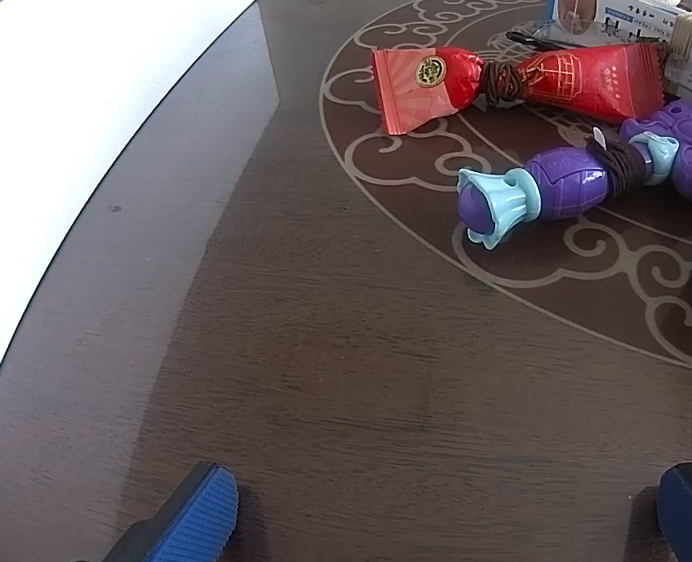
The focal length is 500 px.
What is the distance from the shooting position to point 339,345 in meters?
0.136

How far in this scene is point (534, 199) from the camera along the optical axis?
136mm

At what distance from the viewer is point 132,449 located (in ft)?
0.416

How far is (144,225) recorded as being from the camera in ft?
0.604

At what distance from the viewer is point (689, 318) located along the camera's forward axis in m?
0.121

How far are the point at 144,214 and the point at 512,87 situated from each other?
0.151m

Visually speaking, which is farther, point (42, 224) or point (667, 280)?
point (42, 224)

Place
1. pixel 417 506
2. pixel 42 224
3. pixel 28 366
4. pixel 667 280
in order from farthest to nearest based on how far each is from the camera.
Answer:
1. pixel 42 224
2. pixel 28 366
3. pixel 667 280
4. pixel 417 506

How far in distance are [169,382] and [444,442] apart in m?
0.079

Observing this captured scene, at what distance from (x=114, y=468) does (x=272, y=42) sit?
0.242 meters

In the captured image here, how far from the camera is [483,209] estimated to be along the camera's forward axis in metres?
0.135

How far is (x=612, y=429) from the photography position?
0.107 metres

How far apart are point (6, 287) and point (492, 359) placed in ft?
0.555

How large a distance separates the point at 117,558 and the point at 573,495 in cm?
9.7

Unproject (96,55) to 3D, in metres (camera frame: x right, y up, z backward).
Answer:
(-0.113, 0.099, -0.187)

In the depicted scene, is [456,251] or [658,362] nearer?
[658,362]

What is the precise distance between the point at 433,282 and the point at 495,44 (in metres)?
0.164

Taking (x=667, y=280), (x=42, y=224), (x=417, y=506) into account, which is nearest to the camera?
(x=417, y=506)

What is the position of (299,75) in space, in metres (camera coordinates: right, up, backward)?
(-0.026, 0.102, -0.238)

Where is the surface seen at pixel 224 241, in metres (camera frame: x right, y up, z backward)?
(-0.042, 0.014, -0.170)

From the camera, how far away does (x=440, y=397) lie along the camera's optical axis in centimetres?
12.2

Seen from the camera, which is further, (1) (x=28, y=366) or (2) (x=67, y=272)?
(2) (x=67, y=272)

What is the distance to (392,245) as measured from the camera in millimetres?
156
